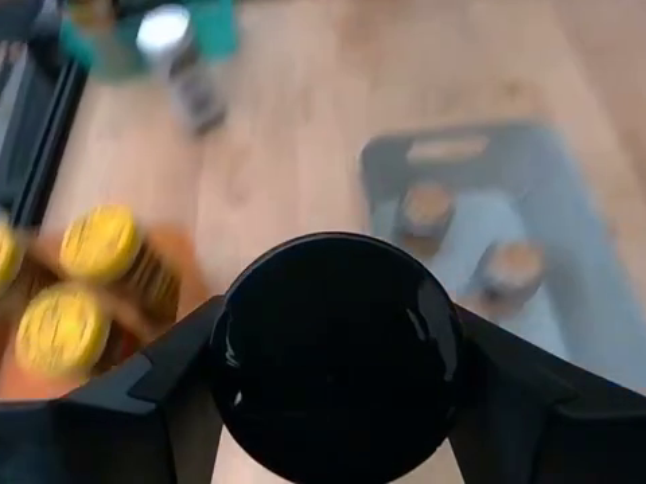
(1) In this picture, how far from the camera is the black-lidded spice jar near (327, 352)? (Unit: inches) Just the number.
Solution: 3.1
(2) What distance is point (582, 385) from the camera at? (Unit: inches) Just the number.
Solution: 2.6
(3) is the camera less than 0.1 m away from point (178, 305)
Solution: no
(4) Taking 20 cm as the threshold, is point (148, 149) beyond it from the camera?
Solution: yes
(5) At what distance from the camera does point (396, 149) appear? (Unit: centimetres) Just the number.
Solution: 32.7
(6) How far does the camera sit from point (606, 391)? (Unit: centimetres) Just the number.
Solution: 6.4
